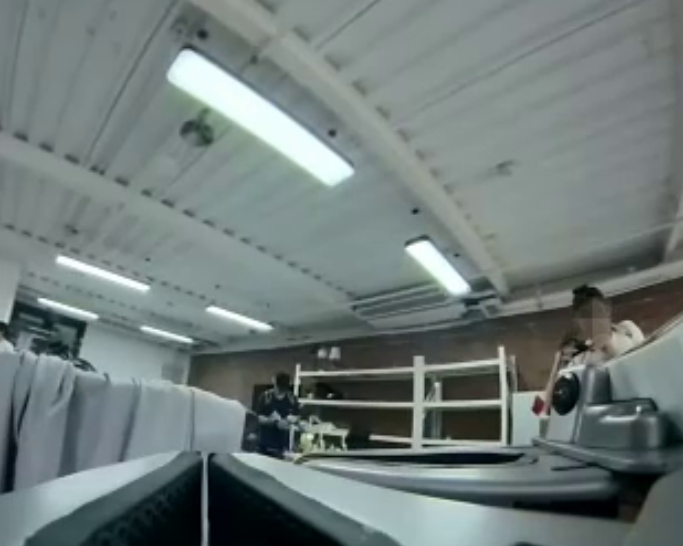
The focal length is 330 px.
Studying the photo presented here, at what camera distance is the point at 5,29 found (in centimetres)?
100.2

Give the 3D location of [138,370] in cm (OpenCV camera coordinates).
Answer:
(-279.1, 142.7, 400.4)

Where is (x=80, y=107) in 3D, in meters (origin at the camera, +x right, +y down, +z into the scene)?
(-1.645, -1.202, 1.659)

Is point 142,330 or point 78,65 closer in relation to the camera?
point 78,65

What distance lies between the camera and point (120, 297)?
12.689ft

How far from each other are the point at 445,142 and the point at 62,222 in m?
3.747

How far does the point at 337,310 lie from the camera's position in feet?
15.987

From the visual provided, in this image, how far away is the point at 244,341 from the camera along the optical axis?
4.686 meters

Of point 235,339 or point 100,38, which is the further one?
point 235,339

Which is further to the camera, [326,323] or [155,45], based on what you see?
[326,323]

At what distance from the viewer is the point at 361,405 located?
4.399 metres

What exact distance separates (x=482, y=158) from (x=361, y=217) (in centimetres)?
112.1

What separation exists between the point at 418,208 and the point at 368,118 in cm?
125.5

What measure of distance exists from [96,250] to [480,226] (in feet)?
14.041

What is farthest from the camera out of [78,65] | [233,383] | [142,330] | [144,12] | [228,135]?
[233,383]

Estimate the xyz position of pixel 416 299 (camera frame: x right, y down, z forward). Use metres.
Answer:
(0.944, 0.324, 4.440)

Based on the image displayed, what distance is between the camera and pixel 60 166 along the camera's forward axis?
6.495 feet

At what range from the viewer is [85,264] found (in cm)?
302.9

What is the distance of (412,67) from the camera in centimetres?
181.4

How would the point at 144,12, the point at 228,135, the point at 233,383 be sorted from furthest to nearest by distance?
the point at 233,383 > the point at 228,135 > the point at 144,12

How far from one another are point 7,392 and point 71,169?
2.897 meters

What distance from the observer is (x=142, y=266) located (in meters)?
3.669

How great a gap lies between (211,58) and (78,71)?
1.017 metres
